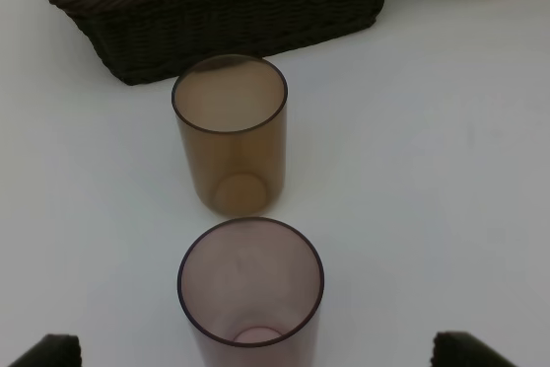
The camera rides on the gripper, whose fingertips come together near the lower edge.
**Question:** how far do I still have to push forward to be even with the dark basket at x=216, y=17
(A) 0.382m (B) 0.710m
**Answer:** (A) 0.382m

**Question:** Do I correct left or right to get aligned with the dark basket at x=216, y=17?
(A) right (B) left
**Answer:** (B) left

